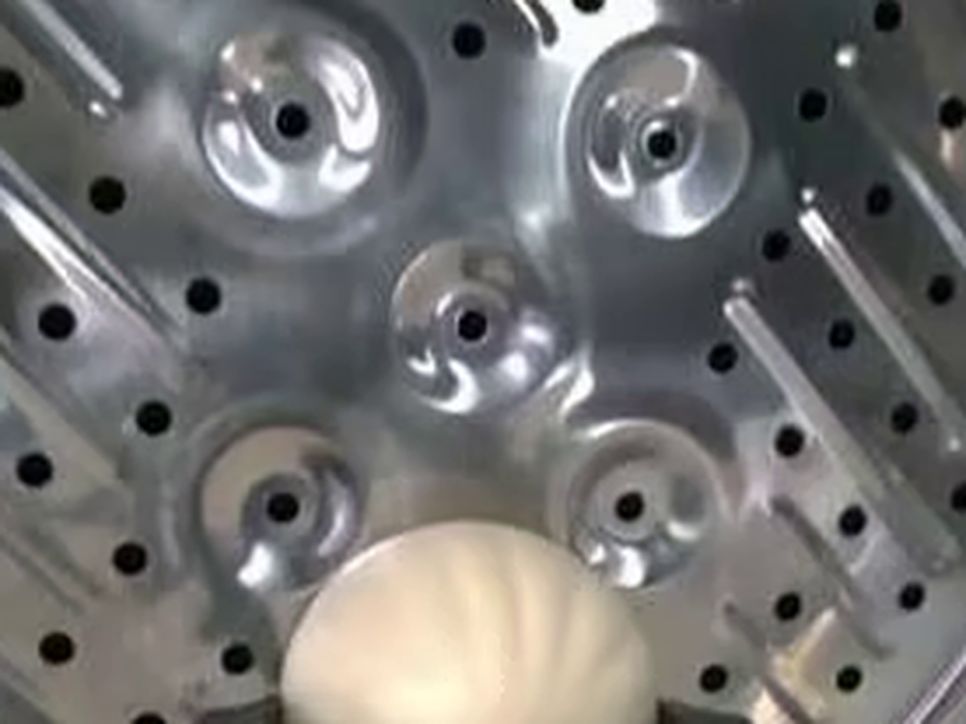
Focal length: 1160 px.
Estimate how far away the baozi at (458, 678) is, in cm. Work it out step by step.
Real size ≈ 7.2 cm
Endpoints: (285, 678), (652, 678)
Size in the image = 652 − 285 = 367 px
Depth = focal length × real size / size in the image = 1160 × 7.2 / 367 = 22.8 cm
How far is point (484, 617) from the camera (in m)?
0.23
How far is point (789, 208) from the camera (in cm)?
23.4
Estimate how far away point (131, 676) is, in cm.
23.7
